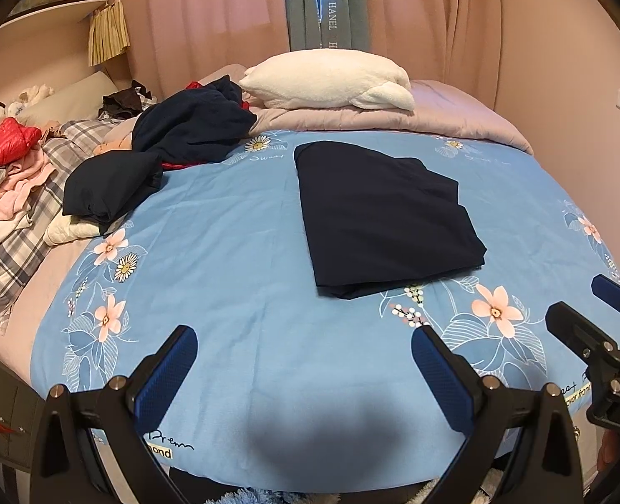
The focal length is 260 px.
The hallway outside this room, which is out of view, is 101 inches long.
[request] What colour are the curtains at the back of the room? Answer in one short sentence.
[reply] The curtains are pink.
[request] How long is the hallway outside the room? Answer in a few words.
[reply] 101 inches long
[request] Between the dark navy garment located at (384, 220) and the white pillow located at (332, 80), which is further from where the shot was taken?
[reply] white pillow
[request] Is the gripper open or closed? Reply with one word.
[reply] Open
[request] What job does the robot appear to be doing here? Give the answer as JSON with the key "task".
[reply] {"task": "folding clothes on a bed"}
